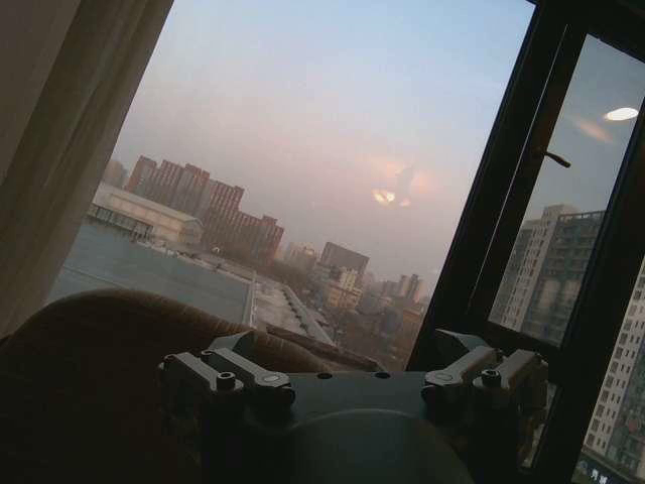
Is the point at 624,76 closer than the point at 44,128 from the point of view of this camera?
No

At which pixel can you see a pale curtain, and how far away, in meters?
[71,120], 0.653 meters

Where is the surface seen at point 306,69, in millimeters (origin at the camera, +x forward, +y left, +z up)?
(808, 34, 362)

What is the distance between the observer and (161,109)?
765 mm

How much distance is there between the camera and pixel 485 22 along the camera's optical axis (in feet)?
2.86

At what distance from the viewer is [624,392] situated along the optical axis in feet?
3.59

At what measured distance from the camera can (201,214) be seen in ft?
2.61

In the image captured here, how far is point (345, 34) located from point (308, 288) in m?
0.53

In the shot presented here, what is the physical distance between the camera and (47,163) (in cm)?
64.4

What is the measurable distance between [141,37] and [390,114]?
19.46 inches

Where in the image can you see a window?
(332,182)

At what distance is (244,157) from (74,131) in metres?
0.29

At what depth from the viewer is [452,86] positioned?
2.840ft

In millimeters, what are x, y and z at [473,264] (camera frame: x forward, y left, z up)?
(891, -334, -38)

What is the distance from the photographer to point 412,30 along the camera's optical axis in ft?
2.76

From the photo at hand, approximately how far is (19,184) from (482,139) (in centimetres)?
90.2

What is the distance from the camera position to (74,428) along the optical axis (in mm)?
494
